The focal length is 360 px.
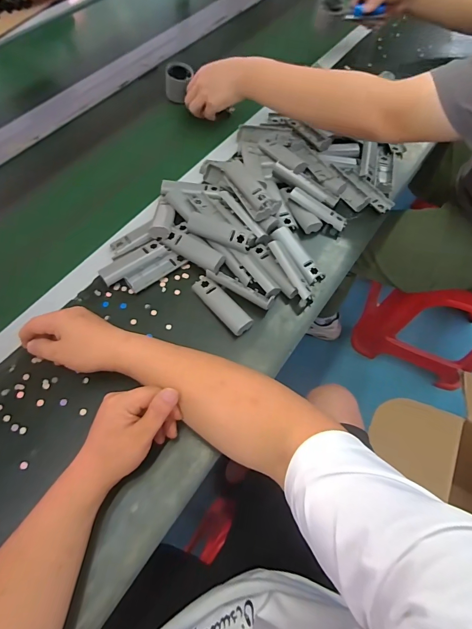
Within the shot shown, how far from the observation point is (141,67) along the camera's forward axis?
0.86 m

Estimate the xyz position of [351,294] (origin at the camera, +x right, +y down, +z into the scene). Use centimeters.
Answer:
(46.1, -8.4, 145.6)

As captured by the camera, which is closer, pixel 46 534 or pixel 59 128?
pixel 46 534

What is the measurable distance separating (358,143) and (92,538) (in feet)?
2.47

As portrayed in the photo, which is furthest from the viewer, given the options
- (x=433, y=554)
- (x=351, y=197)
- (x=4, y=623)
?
(x=351, y=197)

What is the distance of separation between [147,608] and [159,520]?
18.5 centimetres

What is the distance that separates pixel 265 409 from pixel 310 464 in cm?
6.7

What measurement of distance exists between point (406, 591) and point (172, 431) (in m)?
0.26

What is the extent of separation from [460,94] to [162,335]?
555 millimetres

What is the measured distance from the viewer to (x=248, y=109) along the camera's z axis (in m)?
0.76

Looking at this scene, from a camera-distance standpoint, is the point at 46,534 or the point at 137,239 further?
the point at 137,239

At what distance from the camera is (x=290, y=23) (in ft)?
3.22

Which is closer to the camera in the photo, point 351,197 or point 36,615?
point 36,615

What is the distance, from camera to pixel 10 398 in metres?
0.45

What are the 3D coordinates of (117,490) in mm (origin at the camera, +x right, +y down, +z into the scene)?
(-132, 194, 400)

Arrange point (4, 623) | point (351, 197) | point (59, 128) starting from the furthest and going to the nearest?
point (59, 128) > point (351, 197) > point (4, 623)

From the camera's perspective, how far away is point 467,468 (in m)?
1.26

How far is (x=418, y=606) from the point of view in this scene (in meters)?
0.21

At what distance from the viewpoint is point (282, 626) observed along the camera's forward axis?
14.41 inches

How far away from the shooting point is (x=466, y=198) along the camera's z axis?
2.684 ft

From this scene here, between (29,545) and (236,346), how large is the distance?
304 millimetres

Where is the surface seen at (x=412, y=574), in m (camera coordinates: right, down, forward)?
(0.109, 0.160, 0.232)

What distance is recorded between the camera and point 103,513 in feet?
1.27
